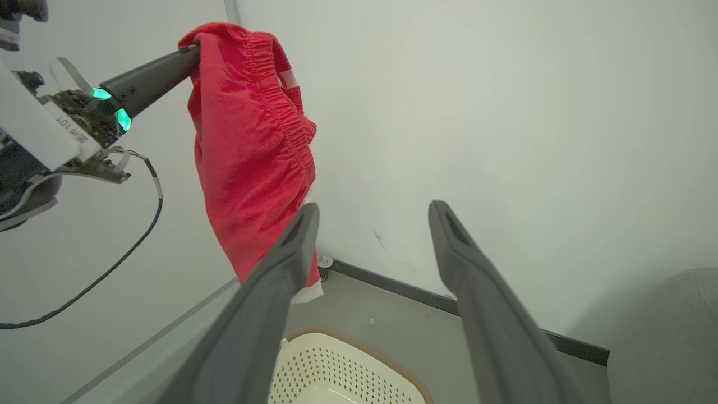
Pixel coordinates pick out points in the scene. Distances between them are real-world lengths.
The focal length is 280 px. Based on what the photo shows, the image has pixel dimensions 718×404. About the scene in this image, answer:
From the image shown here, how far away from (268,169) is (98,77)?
1.723ft

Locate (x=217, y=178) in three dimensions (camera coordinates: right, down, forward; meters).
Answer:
(-0.092, -0.014, 0.182)

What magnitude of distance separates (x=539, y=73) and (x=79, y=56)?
2.431 ft

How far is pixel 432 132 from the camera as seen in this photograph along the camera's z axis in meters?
0.53

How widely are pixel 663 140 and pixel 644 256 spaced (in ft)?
0.61

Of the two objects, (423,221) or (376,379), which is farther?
(423,221)

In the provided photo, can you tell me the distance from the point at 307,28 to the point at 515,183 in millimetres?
514

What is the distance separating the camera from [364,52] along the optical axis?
53.4cm

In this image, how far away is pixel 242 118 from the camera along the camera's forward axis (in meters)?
0.17

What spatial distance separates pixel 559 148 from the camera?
0.43 m

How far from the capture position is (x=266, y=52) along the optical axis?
18.5cm

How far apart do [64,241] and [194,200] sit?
23.8 cm

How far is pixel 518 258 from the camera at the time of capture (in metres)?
0.54

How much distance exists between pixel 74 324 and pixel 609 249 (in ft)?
3.13

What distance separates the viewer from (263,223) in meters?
0.19

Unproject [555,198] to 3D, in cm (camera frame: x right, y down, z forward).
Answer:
(32.9, -0.3, 45.9)

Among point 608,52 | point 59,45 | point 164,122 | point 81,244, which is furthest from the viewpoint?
point 164,122

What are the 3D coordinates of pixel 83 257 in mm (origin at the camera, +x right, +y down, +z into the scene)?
(-505, 106, 489)

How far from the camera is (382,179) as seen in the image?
631mm

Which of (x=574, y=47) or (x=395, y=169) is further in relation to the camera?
(x=395, y=169)

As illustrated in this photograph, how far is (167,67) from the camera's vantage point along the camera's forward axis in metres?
0.18

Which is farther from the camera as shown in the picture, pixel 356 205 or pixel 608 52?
pixel 356 205

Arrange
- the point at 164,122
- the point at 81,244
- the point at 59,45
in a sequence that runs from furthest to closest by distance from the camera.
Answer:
the point at 164,122, the point at 81,244, the point at 59,45
